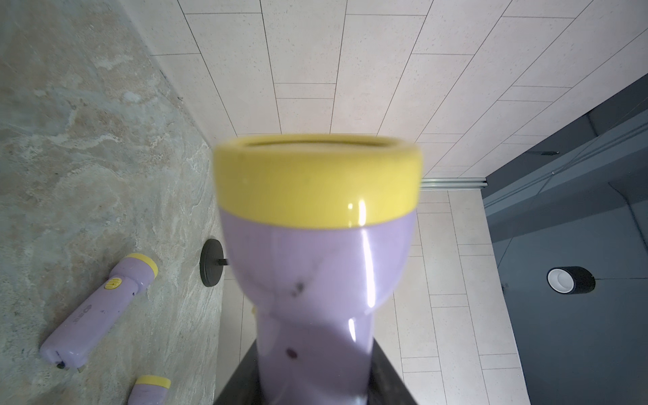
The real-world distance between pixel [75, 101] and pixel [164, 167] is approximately 15.8 centimetres.
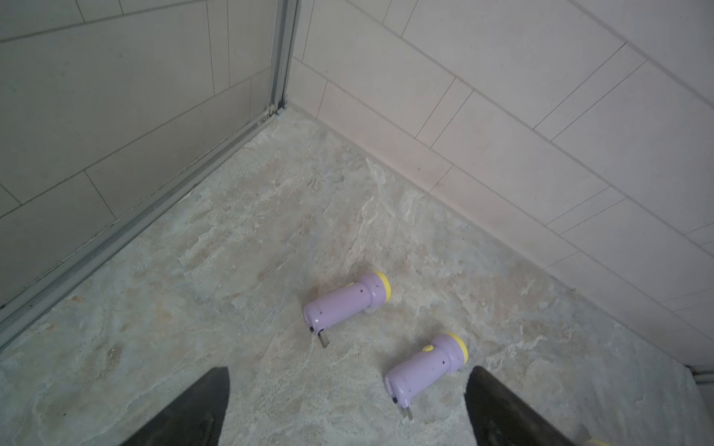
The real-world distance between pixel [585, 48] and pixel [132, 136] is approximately 60.7 centimetres.
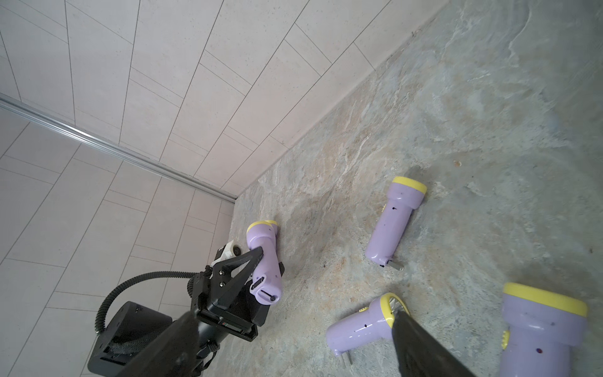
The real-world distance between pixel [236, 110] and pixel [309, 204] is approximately 34.3 centimetres.
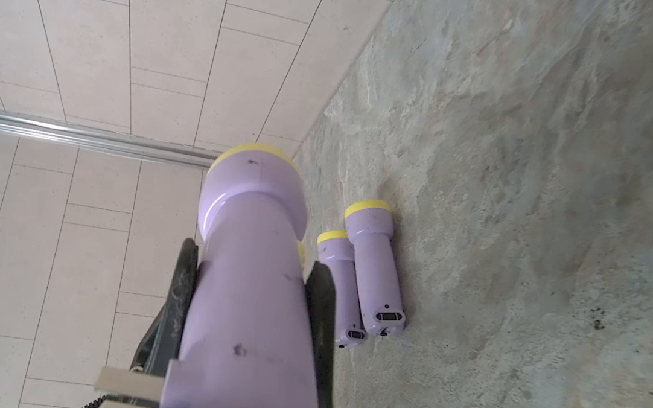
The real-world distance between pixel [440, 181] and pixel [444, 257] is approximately 6.4 centimetres.
